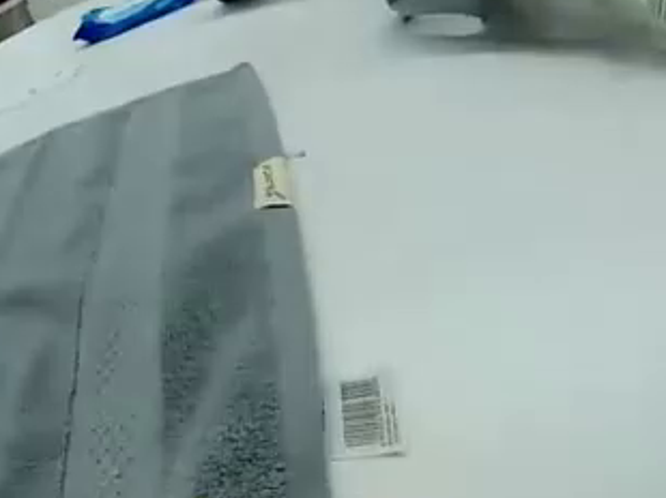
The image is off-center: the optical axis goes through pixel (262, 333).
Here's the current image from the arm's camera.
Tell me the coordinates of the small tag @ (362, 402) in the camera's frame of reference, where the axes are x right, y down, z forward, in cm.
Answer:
(2.6, 2.9, 14.7)
